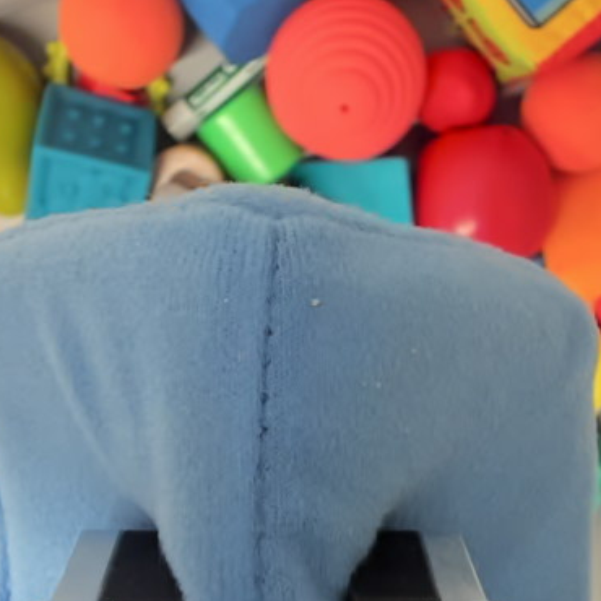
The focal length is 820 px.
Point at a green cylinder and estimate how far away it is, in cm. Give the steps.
Location: (252, 148)
Endpoints: (224, 106), (282, 178)
Apparent span = √((282 - 224)² + (178 - 106)²) = 92 px
True span ≈ 4.8 cm
Distance from the camera = focal length · true span / apparent span = 820 · 4.8 / 92 = 42.8 cm
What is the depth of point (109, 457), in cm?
10.9
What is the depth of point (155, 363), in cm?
10.3
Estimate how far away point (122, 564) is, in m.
0.103
